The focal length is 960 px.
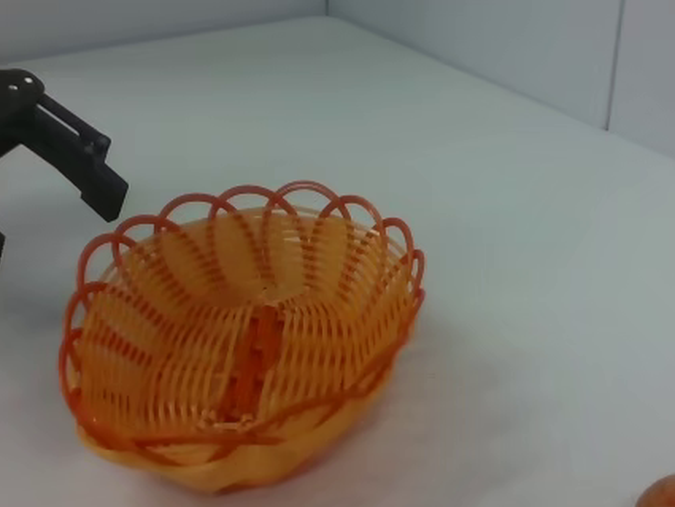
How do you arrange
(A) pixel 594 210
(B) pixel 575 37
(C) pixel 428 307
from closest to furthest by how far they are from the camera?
(C) pixel 428 307, (A) pixel 594 210, (B) pixel 575 37

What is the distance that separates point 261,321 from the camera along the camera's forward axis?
407mm

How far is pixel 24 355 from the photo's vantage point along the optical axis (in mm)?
414

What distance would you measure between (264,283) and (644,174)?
0.26m

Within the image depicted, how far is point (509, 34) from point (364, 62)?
0.14 m

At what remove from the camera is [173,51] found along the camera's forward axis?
0.83 meters

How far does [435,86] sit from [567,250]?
27.4 centimetres

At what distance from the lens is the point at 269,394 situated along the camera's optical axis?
14.52 inches

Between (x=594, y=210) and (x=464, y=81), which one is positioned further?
(x=464, y=81)

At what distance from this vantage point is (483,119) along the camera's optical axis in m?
0.66

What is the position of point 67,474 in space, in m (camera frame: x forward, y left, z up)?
(0.344, 0.096, -0.079)

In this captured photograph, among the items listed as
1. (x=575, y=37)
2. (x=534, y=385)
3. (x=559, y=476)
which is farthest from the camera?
(x=575, y=37)

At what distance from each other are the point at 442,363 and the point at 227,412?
0.10 metres

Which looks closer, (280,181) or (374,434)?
(374,434)

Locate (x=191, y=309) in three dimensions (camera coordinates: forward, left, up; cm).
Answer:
(41.4, 6.3, -2.4)

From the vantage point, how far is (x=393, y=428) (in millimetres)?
363

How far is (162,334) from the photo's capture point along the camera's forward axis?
399 mm

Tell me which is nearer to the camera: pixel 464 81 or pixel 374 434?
pixel 374 434

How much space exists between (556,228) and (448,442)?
19.1 centimetres

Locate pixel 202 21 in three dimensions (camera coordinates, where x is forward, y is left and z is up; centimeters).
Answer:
(88.0, 12.4, 21.3)

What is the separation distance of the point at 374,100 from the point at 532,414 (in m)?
0.38

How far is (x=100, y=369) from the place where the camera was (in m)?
0.35

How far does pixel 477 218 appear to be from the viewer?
0.52m
